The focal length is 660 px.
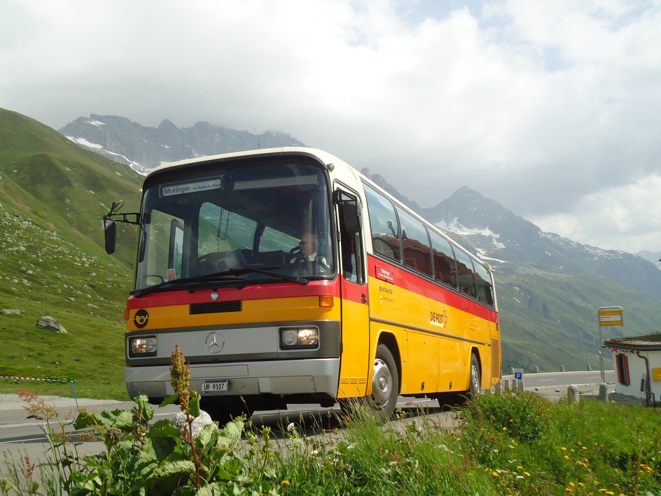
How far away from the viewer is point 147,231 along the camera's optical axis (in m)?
9.20

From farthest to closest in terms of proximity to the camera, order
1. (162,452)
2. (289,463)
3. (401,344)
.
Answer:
1. (401,344)
2. (289,463)
3. (162,452)

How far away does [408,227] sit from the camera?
11797mm

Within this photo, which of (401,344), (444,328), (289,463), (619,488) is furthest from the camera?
(444,328)

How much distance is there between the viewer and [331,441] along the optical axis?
5488 millimetres

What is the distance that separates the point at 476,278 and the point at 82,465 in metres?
14.5

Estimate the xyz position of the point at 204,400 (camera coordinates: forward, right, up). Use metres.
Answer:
(8.77, -1.69, -2.03)

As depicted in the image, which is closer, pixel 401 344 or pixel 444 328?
pixel 401 344

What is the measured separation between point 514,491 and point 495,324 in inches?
572

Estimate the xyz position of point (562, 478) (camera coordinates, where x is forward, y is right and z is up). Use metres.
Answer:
(7.21, 2.55, -2.53)

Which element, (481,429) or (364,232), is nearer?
(481,429)

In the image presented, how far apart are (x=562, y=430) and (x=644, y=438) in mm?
2004

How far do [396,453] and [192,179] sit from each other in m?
5.50

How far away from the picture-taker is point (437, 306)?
41.1 ft

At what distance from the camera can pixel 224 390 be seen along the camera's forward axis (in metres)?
7.80

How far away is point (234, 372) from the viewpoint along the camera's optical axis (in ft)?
25.7

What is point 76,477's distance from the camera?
11.2 ft

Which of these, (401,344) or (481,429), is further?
(401,344)

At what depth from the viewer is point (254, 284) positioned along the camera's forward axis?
800 centimetres

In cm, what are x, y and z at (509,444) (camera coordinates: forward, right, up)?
(786, 214, -235)

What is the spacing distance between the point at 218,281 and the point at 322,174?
6.26 feet

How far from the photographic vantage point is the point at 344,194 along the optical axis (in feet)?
28.1

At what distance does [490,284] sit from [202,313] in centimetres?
1331
